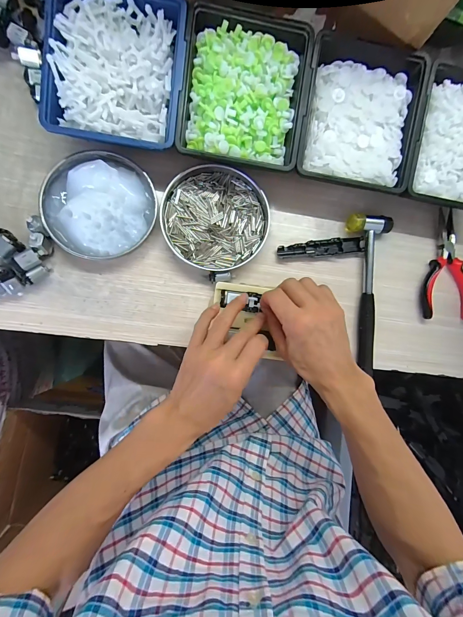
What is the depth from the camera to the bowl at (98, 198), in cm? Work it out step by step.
Edge pixels: (38, 205), (157, 205)
Actual size parallel to the image plane ≈ 14.5 cm
Size in the image = 157 - 38 = 119 px
Focal length ≈ 290 px
Depth = focal length * actual size / size in the image = 290 * 14.5 / 119 = 35.3 cm
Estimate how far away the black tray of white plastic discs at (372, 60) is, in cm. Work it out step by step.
Edge pixels: (374, 42), (347, 185)
Actual size parallel to the image plane ≈ 17.9 cm
Size in the image = sqrt((374 - 347)^2 + (185 - 42)^2) = 146 px
Depth = focal length * actual size / size in the image = 290 * 17.9 / 146 = 35.6 cm
